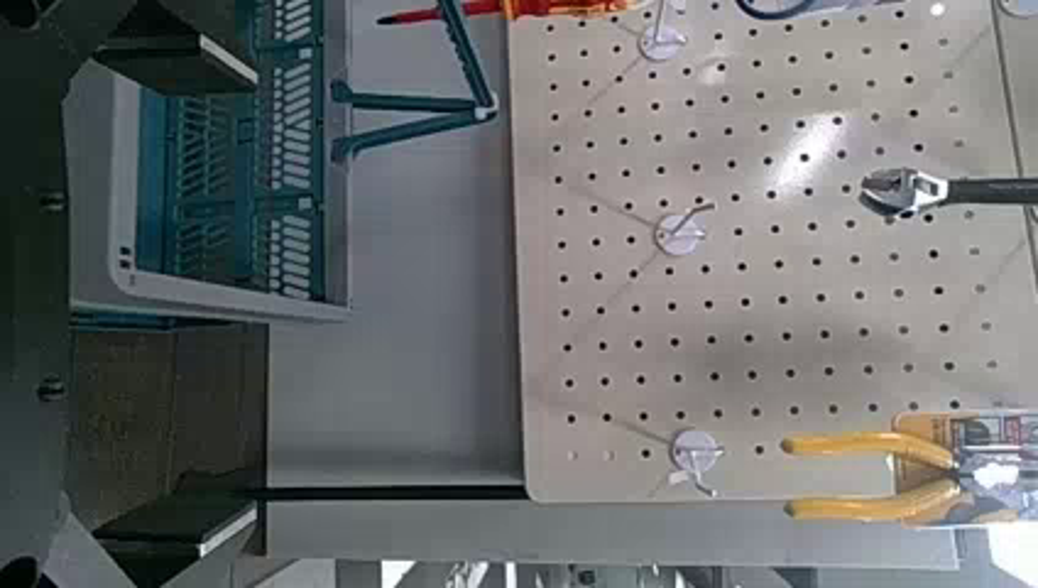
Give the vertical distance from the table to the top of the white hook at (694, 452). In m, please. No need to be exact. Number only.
0.10
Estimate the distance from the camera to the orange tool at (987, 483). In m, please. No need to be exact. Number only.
0.31
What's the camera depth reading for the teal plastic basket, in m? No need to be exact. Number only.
0.39
